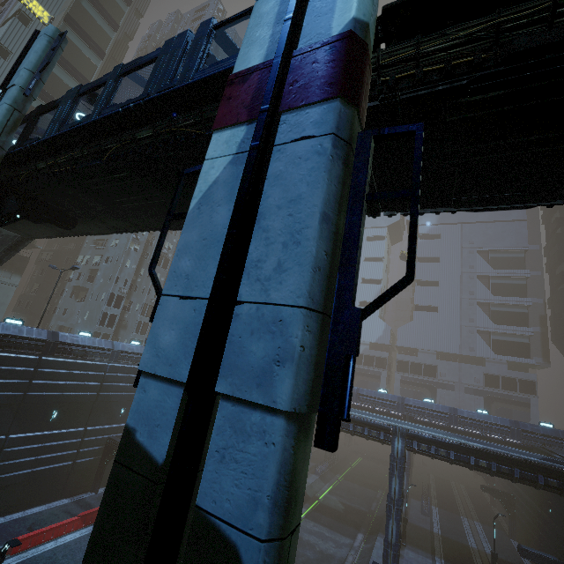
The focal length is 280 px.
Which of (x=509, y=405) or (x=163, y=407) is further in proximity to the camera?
(x=509, y=405)

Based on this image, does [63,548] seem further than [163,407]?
Yes

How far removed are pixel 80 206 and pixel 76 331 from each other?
3787 centimetres

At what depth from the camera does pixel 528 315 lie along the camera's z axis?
188ft

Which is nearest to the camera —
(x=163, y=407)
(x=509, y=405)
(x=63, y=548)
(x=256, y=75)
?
(x=163, y=407)

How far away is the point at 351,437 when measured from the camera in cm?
6669

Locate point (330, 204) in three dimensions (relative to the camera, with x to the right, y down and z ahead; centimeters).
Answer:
(51, -81, 296)

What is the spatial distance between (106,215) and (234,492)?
14.4m

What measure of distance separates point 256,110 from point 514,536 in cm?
5450

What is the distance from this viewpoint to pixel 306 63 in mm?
3717

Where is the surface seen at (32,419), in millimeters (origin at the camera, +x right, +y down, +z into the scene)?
(-20598, 11298, 23250)

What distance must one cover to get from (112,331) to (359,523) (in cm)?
4209

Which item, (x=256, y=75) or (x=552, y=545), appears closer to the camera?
(x=256, y=75)

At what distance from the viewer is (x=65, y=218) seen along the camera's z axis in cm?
1379

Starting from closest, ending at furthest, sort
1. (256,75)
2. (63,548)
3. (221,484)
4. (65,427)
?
(221,484) < (256,75) < (63,548) < (65,427)

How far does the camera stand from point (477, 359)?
58.9 meters

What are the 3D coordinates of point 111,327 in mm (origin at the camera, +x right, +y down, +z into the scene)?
(-25983, 6915, 42969)

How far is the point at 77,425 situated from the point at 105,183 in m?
26.4

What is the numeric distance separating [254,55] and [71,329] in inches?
2082

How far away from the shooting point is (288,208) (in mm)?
3061

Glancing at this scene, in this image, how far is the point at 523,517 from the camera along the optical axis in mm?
32844

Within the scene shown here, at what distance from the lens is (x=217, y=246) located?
333cm

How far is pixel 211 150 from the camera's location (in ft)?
13.2
